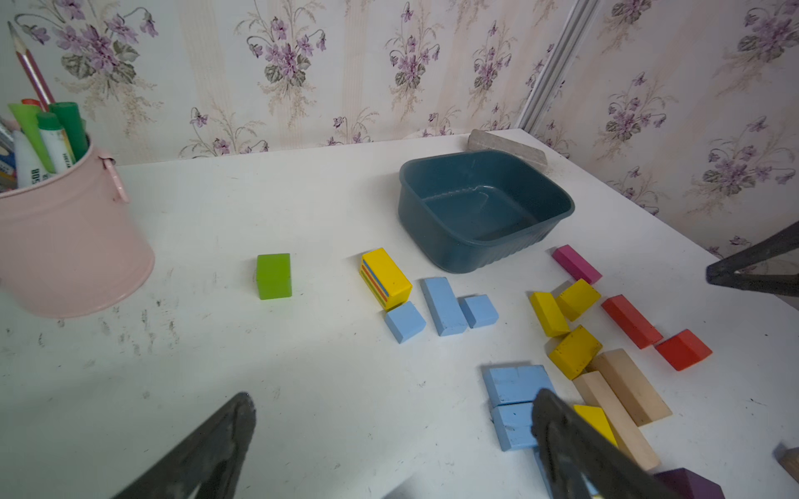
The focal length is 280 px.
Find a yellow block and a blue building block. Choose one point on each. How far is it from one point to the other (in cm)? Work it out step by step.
Yellow block: pixel (384, 277), depth ≈ 28.8 cm
Blue building block: pixel (406, 323), depth ≈ 27.4 cm
Difference across the image ≈ 4.6 cm
Depth difference = 28.8 - 27.4 = 1.4 cm
Straight-line distance = sqrt(difference across the image^2 + depth difference^2) = sqrt(4.6^2 + 1.4^2) = 4.8 cm
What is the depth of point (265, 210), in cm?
36.0
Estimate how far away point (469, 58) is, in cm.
58.5
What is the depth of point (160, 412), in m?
0.201
